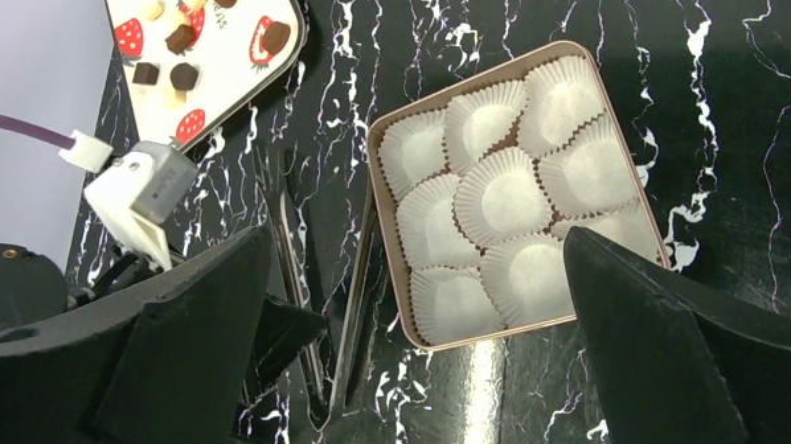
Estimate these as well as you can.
the square brown box at (515, 69) sideways distance from gripper = 0.072 m to the right
end effector advance needed to reach the square brown box at (515, 69) = 0.228 m
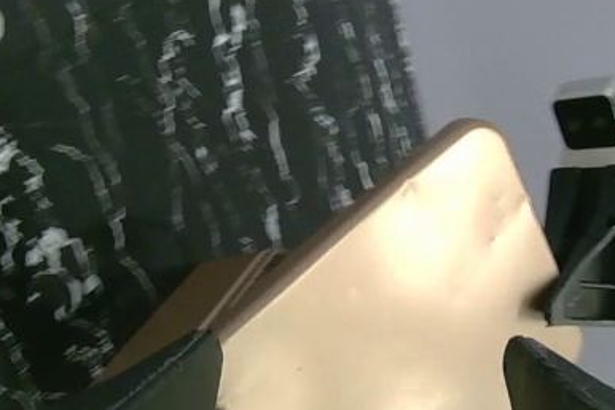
end effector advance needed to reach the lid = 0.073 m
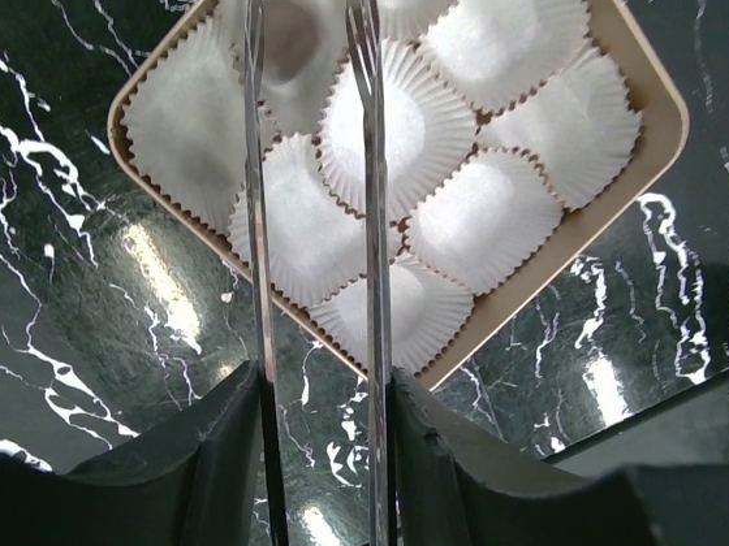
end effector advance needed to reach the square brown box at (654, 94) = 0.137 m
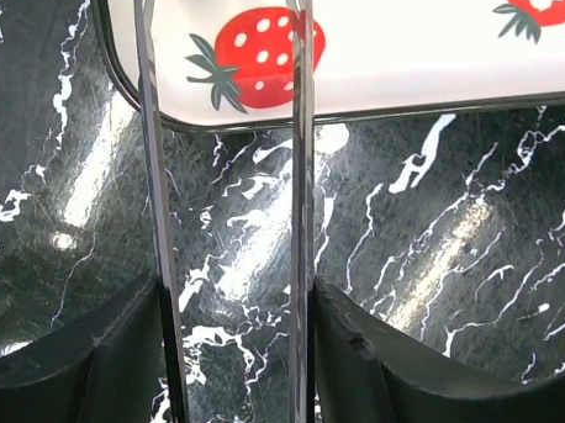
end effector advance needed to reach the white strawberry-print tray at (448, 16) = 0.132 m
